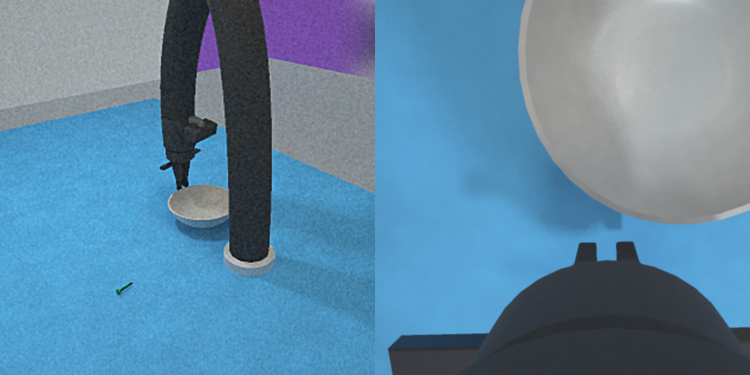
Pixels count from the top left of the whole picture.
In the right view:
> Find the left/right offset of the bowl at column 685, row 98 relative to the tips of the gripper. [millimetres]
Right by 45 mm
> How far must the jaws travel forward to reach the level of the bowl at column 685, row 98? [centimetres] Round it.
About 2 cm
